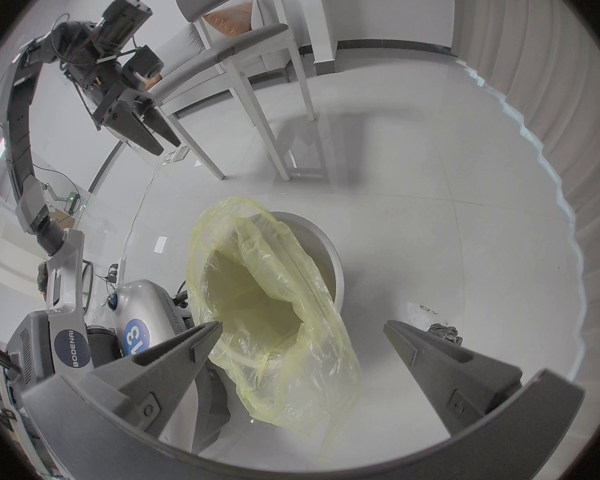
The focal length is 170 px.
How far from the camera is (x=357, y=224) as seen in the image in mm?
478

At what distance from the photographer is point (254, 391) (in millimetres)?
172

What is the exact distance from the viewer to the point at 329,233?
0.49 m

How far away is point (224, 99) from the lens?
1158 mm

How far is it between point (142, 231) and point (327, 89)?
1.33 metres

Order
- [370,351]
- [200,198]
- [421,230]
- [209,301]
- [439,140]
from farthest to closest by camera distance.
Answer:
[200,198], [439,140], [421,230], [370,351], [209,301]

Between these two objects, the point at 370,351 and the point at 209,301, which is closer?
the point at 209,301

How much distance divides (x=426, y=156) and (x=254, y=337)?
2.366ft

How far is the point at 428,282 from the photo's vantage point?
37.1cm

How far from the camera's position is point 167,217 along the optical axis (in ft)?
2.42

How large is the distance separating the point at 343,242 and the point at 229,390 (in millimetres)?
546

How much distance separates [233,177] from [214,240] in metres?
0.52

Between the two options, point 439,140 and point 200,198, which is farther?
point 200,198

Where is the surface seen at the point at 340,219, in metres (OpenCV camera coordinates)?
(0.117, -0.058, 0.498)

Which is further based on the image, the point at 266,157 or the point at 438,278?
the point at 266,157

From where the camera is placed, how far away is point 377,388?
0.32 meters

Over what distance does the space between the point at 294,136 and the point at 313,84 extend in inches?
22.57

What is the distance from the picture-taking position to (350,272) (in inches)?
17.21

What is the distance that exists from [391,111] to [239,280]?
0.89 m

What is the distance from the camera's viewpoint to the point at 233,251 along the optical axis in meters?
0.27

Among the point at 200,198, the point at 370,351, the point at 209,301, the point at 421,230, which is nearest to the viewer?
the point at 209,301

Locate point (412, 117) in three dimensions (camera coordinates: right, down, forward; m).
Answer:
(0.490, -0.532, 0.580)

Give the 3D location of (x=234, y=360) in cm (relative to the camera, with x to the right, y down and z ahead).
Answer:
(-8.7, 15.9, 19.5)
